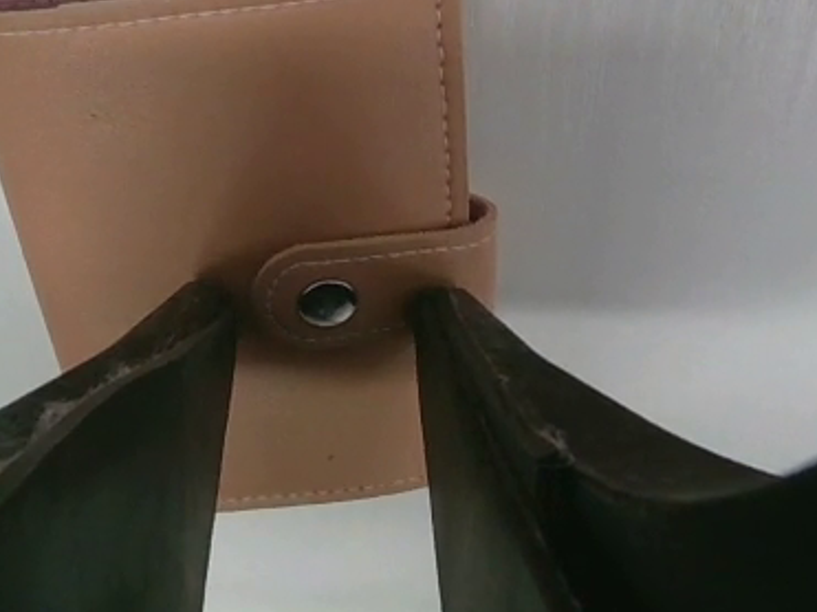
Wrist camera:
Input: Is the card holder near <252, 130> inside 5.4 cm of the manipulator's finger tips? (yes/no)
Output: Yes
